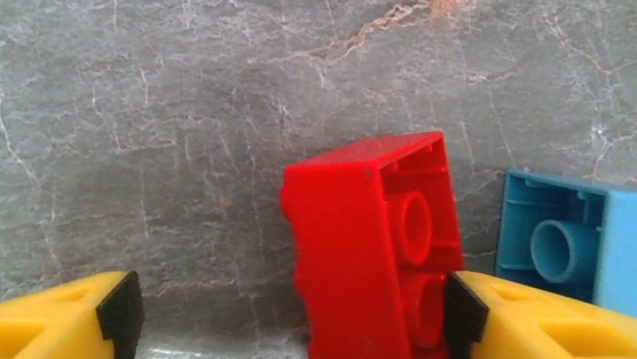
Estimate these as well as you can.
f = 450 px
Q1. Given a maximum fingertip travel of 100 millimetres, is the blue brick @ (560, 242) out of reach of the gripper? Yes or no?
A1. No.

Q2. Would a rightward motion of the gripper carry it away from the red brick @ (377, 254)? Yes or no?
A2. No.

